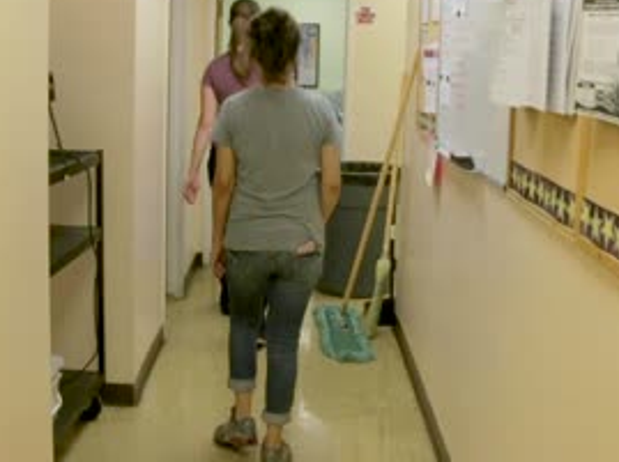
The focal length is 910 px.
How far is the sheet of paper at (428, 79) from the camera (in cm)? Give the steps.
Edge pixels: (431, 44), (428, 114)
Physical size: about 27.6 cm
Apparent size = sqrt((431 - 428)^2 + (114 - 44)^2) = 70 px
Distance from the camera = focal length * physical size / apparent size = 910 * 27.6 / 70 = 358.8 cm
